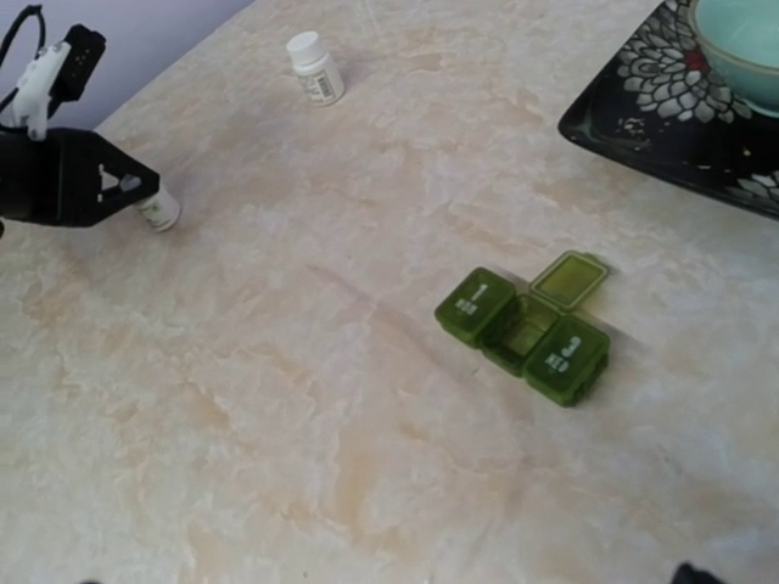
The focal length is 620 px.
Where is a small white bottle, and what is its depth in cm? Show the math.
Pixel: (314, 67)
Edge pixels: (298, 34), (332, 102)
Span in the image = √((332 − 298)² + (102 − 34)²) = 76 px
True span ≈ 6.4 cm
Distance from the camera = focal length × true span ÷ span in the image = 620 × 6.4 ÷ 76 = 52.2 cm
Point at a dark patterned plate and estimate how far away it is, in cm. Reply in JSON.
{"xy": [659, 112], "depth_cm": 38.5}
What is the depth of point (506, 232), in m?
0.378
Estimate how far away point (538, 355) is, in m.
0.293
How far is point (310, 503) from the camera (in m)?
0.313
